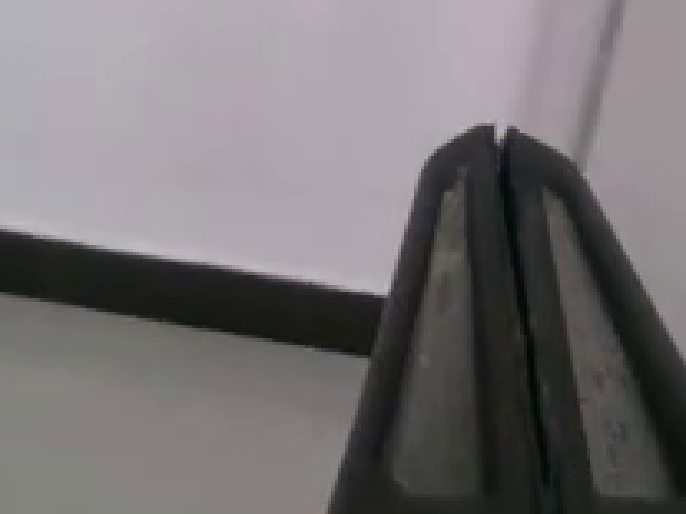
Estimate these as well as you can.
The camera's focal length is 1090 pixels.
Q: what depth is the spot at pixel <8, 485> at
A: 79.6 cm
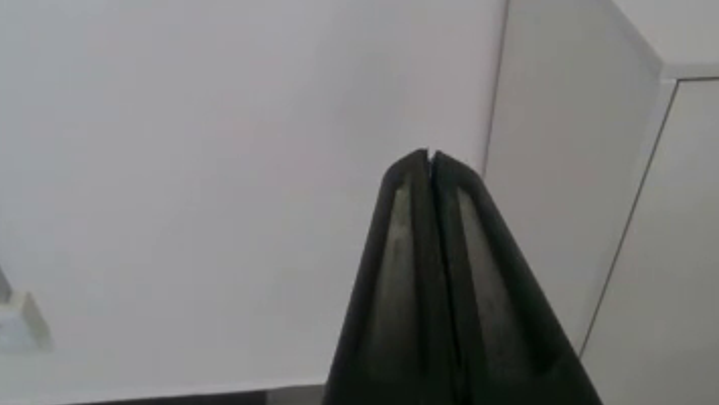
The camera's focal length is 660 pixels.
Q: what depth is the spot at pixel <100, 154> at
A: 60.4 cm
